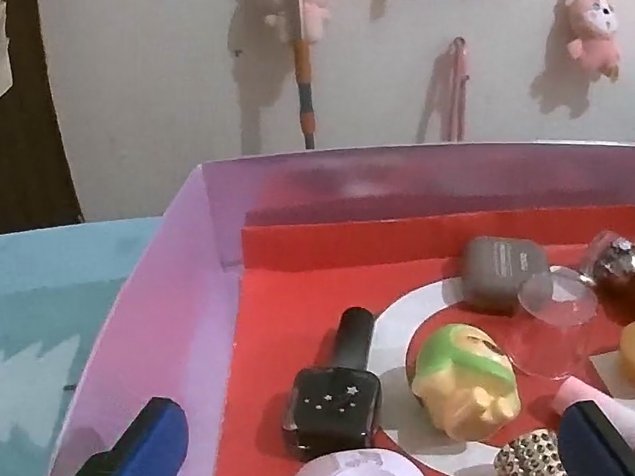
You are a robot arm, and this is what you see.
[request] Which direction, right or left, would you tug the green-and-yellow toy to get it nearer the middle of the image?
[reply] left
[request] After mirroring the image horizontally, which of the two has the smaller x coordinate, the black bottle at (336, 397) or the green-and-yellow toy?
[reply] the green-and-yellow toy
